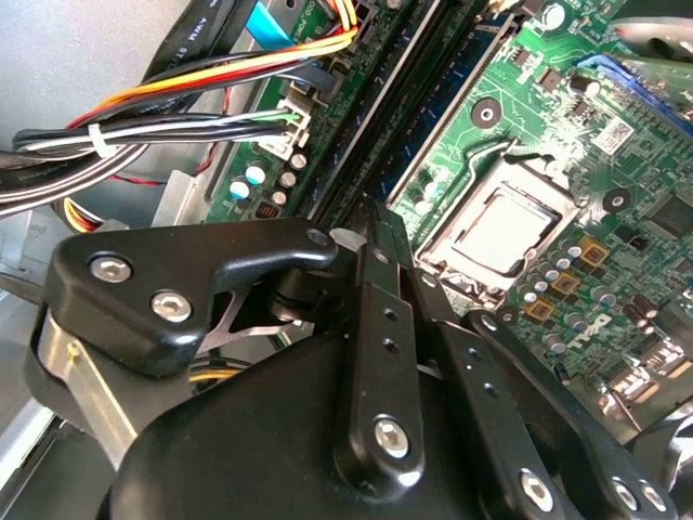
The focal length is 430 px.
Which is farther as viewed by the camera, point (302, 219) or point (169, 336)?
point (302, 219)

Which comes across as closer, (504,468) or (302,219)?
(504,468)

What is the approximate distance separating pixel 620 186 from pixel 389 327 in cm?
15.3

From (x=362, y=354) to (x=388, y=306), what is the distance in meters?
0.021

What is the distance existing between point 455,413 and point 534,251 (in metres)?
0.134

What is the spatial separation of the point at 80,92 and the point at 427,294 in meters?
0.166

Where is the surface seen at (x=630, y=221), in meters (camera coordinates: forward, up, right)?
(0.194, 0.016, 0.130)

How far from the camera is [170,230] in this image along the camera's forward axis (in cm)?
8.9

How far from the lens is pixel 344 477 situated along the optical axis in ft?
0.203

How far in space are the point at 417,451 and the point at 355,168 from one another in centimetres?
12.5

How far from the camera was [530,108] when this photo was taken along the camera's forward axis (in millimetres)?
168

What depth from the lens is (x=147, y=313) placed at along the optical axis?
0.068m

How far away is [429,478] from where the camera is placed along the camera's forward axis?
67 millimetres

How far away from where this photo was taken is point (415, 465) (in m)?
0.063

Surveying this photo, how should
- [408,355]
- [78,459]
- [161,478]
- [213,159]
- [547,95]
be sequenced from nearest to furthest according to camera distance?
1. [161,478]
2. [408,355]
3. [547,95]
4. [213,159]
5. [78,459]

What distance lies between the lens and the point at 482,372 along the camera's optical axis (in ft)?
0.293

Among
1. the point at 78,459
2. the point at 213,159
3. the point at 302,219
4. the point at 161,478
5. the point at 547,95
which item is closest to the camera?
the point at 161,478

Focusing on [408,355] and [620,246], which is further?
[620,246]

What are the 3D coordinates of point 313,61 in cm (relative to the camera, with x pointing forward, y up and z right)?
(12.4, 5.7, -0.9)

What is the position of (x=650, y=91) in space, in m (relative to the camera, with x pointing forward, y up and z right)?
(0.154, 0.060, 0.111)

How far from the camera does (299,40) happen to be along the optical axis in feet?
0.507

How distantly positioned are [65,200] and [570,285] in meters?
0.215

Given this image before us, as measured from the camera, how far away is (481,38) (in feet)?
0.467
